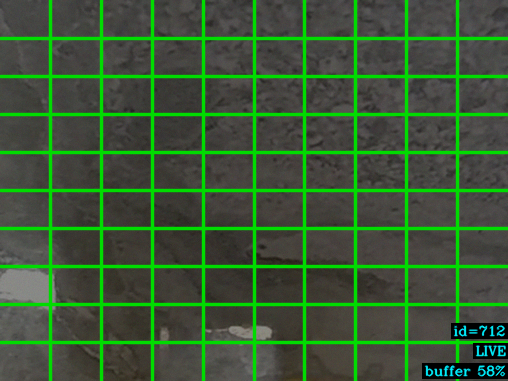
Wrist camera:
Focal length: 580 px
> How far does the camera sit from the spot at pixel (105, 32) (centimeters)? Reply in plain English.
The spot at pixel (105, 32) is at a depth of 7.6 cm.
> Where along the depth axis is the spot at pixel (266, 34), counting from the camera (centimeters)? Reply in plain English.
The distance between the lens and the spot at pixel (266, 34) is 7.7 cm.
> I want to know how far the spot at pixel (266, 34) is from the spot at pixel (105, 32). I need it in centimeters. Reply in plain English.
The segment joining the spot at pixel (266, 34) and the spot at pixel (105, 32) has a length of 2.1 cm.
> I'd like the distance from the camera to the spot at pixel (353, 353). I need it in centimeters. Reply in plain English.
The spot at pixel (353, 353) sits 9.5 cm from the camera.
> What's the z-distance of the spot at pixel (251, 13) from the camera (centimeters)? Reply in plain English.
Looking through the camera, the spot at pixel (251, 13) is about 7.6 cm away.
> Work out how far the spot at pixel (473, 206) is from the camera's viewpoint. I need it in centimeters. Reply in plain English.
From where the picture was taken, the spot at pixel (473, 206) is about 8.7 cm away.
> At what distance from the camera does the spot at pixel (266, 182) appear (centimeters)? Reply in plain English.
The spot at pixel (266, 182) is at a depth of 8.4 cm.
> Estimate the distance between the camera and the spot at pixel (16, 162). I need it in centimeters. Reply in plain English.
The camera sees the spot at pixel (16, 162) at a depth of 8.1 cm.
